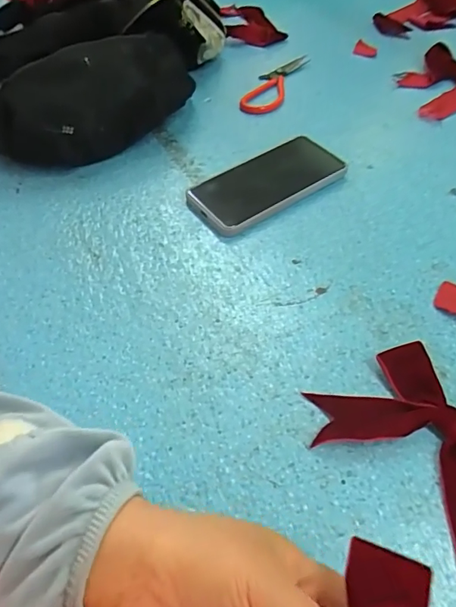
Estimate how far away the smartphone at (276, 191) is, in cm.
50.5
